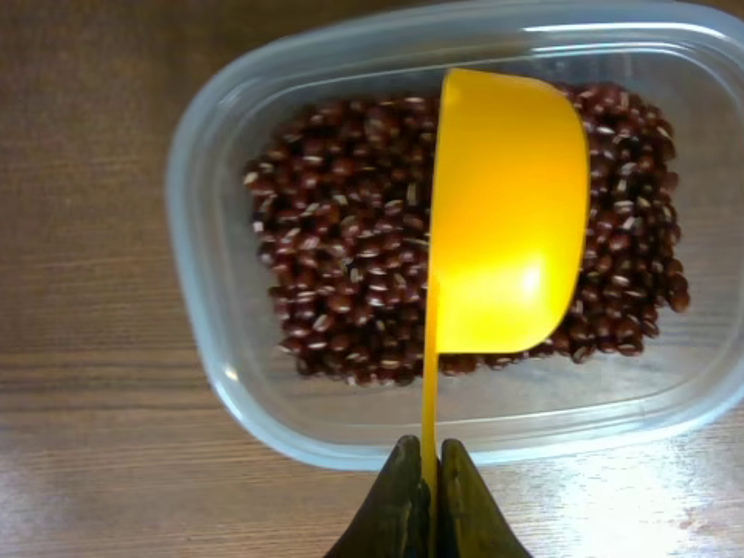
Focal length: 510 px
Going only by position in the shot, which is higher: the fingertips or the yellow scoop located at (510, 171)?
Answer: The yellow scoop located at (510, 171) is higher in the shot.
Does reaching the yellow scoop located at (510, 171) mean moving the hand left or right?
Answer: It's right for the yellow scoop located at (510, 171).
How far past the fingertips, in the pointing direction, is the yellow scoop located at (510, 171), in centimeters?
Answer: About 3 cm.
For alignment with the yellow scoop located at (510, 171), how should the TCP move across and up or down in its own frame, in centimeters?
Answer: It's 2 cm right and 5 cm up.
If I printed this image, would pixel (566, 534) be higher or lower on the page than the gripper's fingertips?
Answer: In the image, pixel (566, 534) appears lower than the gripper's fingertips.
